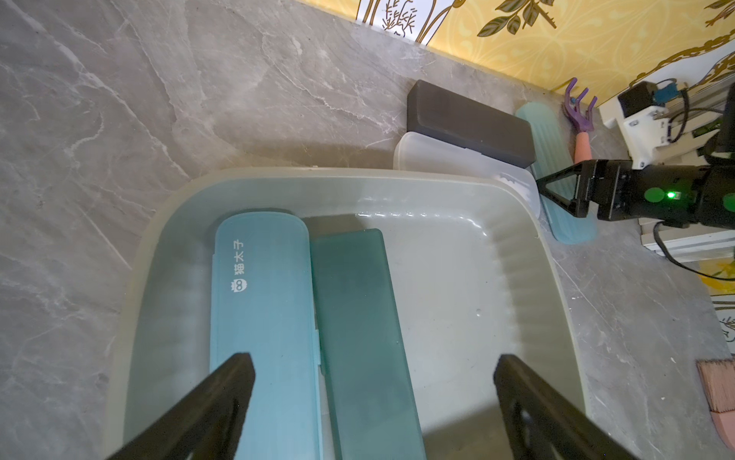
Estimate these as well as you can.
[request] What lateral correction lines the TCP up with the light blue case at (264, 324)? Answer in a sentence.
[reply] The horizontal offset in the image from the tool tip to the light blue case at (264, 324) is 80 mm to the left.
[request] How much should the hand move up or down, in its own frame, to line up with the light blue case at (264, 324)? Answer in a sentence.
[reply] The up/down move of the end effector in its own frame that lines it up with the light blue case at (264, 324) is 66 mm down.
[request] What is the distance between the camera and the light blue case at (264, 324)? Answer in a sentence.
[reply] The distance between the lens and the light blue case at (264, 324) is 197 mm.
